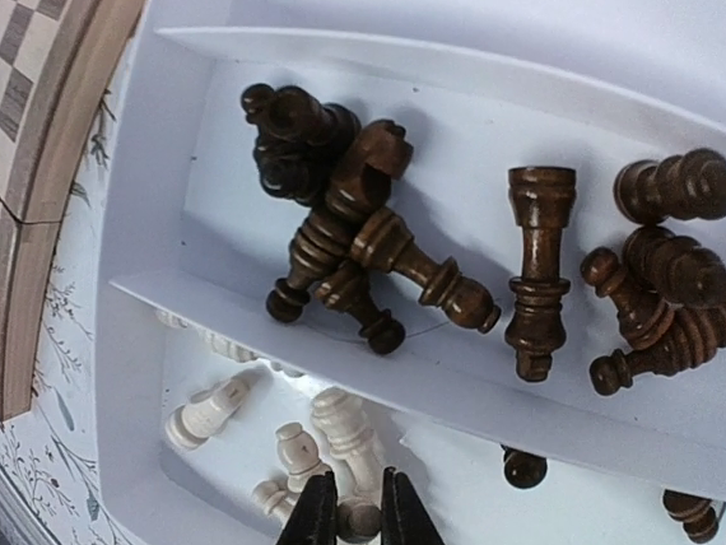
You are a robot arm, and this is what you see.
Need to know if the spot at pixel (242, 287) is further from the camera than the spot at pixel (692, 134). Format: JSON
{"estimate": true}
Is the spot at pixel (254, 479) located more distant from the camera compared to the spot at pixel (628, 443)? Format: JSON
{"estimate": true}
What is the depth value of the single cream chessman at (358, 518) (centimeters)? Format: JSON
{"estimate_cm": 7.9}
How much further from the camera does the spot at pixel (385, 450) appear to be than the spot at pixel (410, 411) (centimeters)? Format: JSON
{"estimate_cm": 3.6}
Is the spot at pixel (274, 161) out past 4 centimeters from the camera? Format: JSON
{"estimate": true}
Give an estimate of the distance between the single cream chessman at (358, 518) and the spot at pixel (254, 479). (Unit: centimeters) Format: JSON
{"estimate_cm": 9.0}
